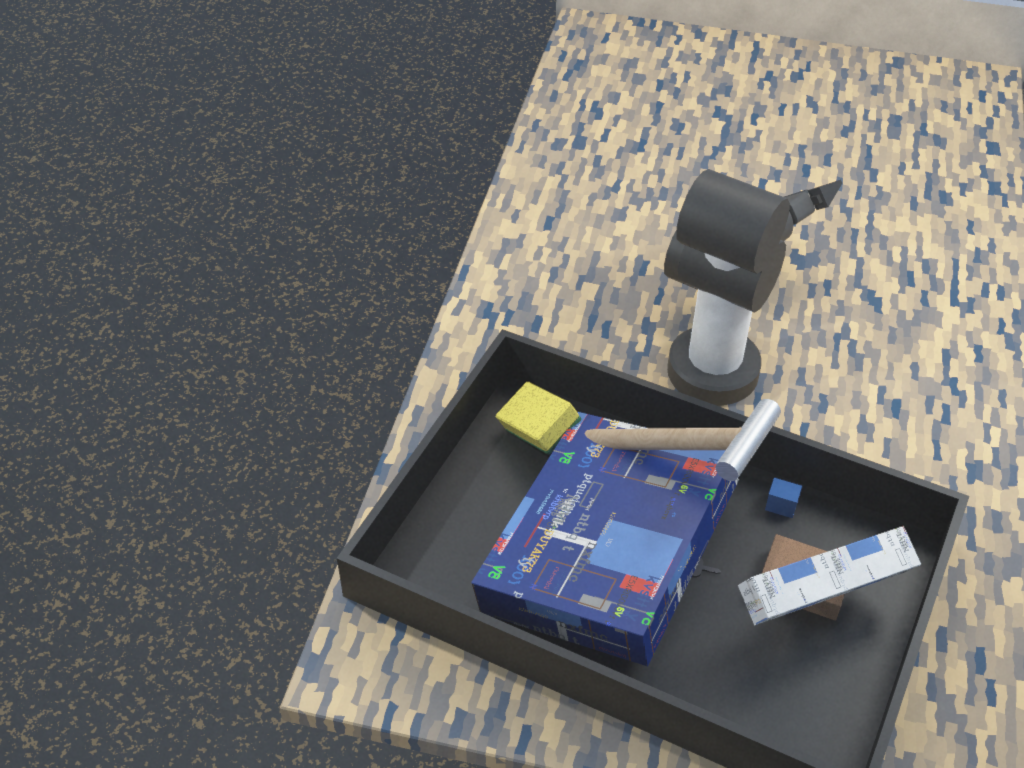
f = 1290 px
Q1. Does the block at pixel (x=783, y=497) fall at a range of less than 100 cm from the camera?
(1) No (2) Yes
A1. 1

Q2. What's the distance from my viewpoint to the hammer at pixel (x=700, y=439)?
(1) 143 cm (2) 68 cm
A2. 1

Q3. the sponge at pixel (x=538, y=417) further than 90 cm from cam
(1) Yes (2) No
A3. 1

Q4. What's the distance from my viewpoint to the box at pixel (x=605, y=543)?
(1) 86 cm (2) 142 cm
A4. 2

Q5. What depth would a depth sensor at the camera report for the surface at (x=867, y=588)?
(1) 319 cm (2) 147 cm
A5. 2

